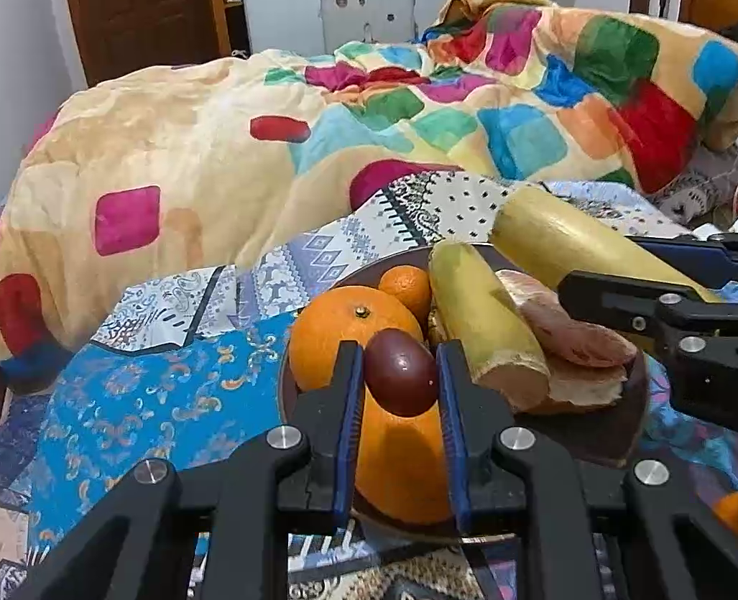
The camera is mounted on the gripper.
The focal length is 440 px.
the dark plate near (588, 436) distance from lens ... 187 millimetres
point (81, 499) observed depth ... 197 millimetres
distance camera to the small dark red fruit near (399, 373) ... 113 millimetres
nearest pick (point (67, 285), the pinkish peeled fruit near (573, 335)) ... The pinkish peeled fruit near (573, 335)
